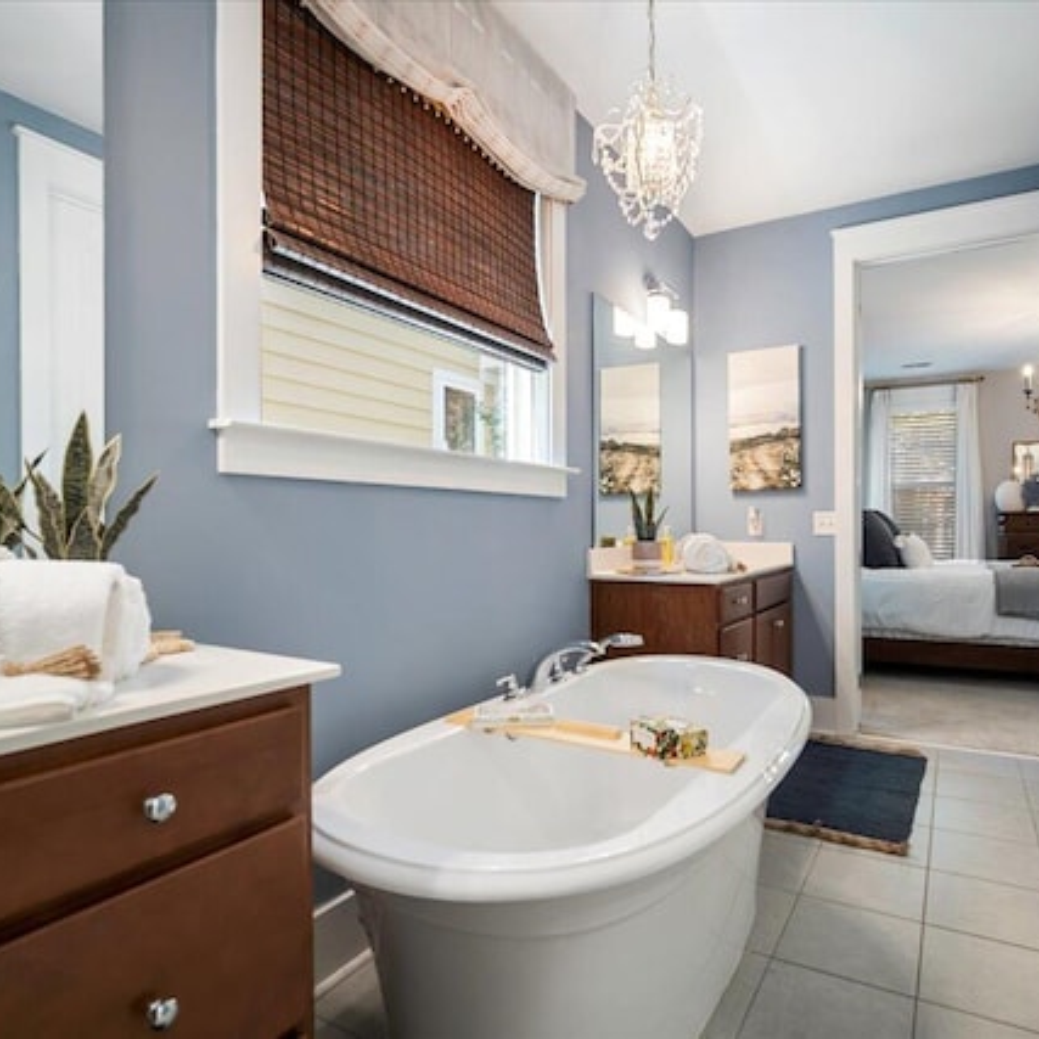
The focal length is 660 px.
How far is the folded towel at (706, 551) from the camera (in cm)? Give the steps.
Edge pixels: (679, 556), (731, 557)
Actual size ~ 22.3 cm
Size in the image = sqrt((731 - 679)**2 + (557 - 556)**2) = 52 px
Depth = focal length * actual size / size in the image = 660 * 22.3 / 52 = 283.0 cm
